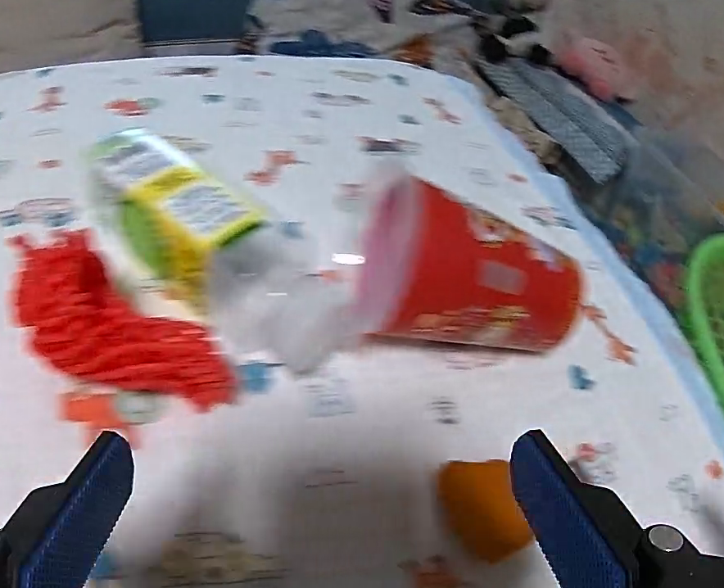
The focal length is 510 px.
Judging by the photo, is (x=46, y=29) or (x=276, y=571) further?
(x=46, y=29)

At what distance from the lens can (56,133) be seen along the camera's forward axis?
322 mm

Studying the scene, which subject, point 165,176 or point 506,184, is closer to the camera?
point 165,176

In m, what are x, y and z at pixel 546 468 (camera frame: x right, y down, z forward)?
(0.039, 0.036, 0.096)

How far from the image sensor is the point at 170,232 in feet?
0.680

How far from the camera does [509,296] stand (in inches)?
8.74

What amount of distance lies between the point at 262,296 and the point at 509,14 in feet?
4.479

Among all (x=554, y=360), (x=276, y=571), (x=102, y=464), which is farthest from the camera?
(x=554, y=360)

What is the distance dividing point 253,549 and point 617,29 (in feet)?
4.640

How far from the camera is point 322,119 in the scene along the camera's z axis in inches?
16.15

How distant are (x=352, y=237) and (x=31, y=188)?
0.215m

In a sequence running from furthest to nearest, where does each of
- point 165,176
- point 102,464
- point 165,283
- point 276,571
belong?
point 165,283 → point 165,176 → point 276,571 → point 102,464

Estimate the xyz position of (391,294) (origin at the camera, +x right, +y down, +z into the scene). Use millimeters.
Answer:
(12, 0, 204)

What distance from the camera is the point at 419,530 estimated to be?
0.190 meters

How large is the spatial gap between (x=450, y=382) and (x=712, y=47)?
1.154 m

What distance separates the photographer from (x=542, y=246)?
241 mm

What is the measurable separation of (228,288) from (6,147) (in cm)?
25.7

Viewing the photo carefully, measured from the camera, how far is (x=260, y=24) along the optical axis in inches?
39.97

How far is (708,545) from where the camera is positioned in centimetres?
20.6

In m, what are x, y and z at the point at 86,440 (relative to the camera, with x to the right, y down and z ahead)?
(-0.113, 0.061, 0.180)

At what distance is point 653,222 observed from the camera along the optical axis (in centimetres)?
83.5

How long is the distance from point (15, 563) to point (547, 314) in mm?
231

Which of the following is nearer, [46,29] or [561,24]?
[46,29]
